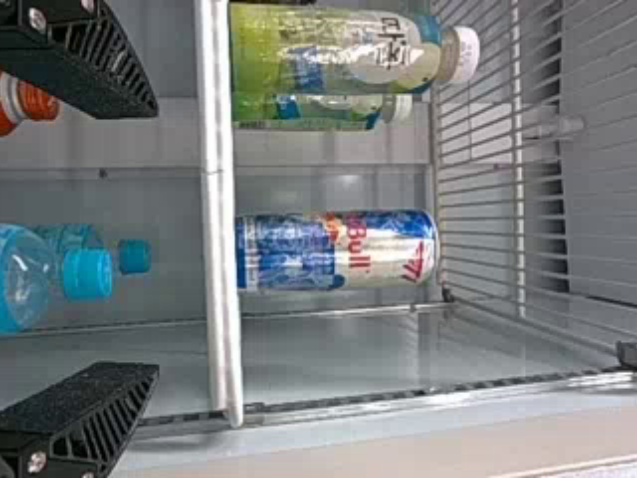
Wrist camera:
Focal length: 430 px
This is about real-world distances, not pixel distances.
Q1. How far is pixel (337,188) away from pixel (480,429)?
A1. 394 mm

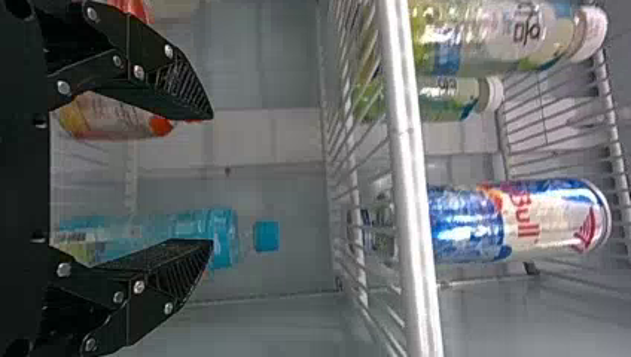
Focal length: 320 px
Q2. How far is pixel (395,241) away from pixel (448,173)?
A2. 365 mm

